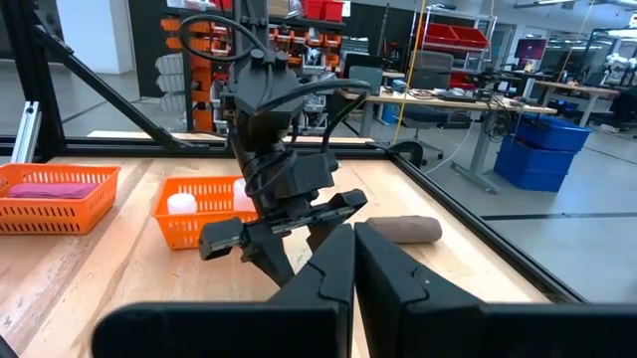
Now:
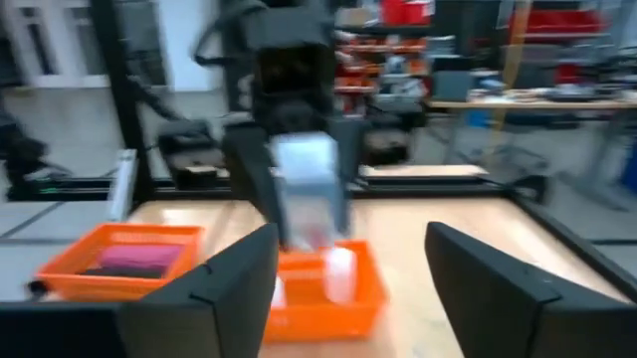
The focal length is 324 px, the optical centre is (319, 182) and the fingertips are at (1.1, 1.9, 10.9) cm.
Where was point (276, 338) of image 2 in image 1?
[185, 242]
